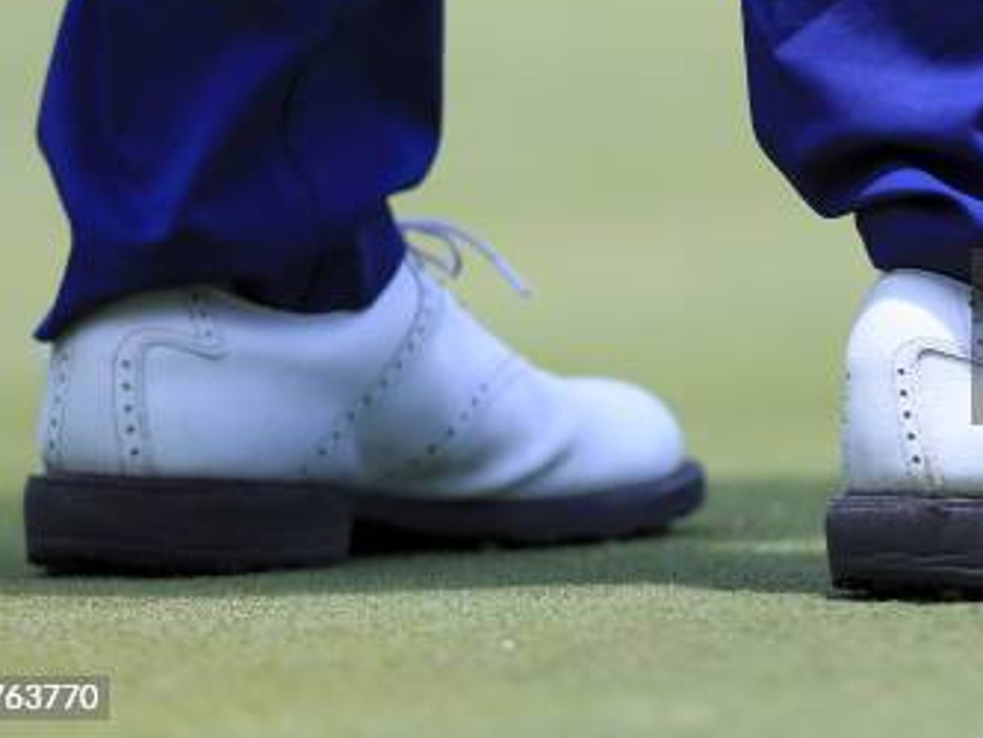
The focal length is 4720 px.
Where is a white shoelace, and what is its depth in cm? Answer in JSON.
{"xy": [456, 249], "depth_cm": 221.4}
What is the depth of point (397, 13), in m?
2.062
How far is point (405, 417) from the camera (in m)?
2.057
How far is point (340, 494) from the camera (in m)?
2.028
